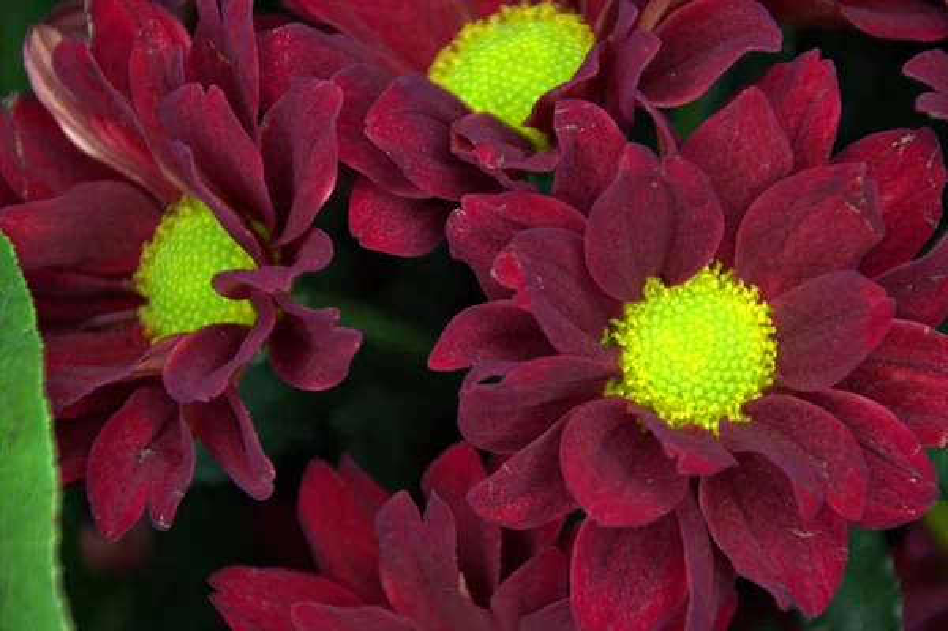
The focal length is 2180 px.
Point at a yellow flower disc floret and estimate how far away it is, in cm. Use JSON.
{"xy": [695, 348], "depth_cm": 22.7}
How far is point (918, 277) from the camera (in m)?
0.21
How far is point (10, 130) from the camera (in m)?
0.24
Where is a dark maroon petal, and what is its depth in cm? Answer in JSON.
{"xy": [740, 158], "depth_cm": 21.8}
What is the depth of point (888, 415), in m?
0.21
